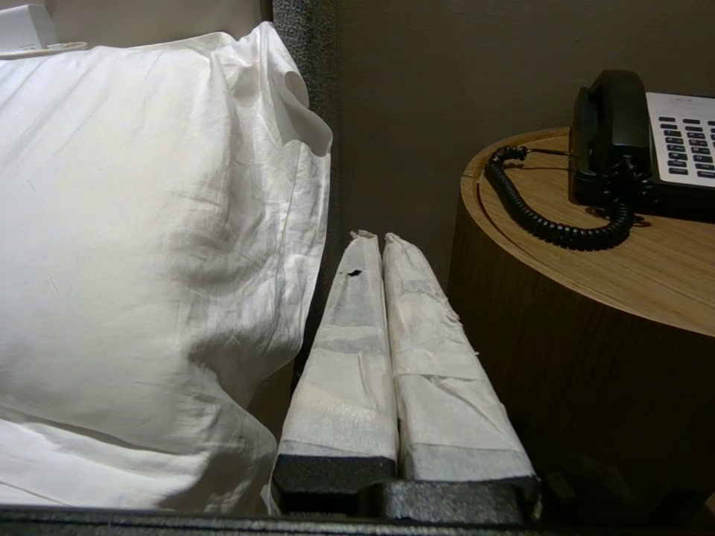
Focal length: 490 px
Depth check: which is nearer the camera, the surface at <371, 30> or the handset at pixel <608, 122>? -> The handset at pixel <608, 122>
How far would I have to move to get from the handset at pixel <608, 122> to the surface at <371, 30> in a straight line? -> 0.343 m
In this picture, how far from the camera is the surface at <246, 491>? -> 0.331 m
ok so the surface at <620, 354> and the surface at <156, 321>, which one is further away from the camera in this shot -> The surface at <620, 354>
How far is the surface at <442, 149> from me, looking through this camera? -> 0.759 m
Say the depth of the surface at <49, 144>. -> 0.343 m
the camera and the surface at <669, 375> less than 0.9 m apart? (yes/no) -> Yes
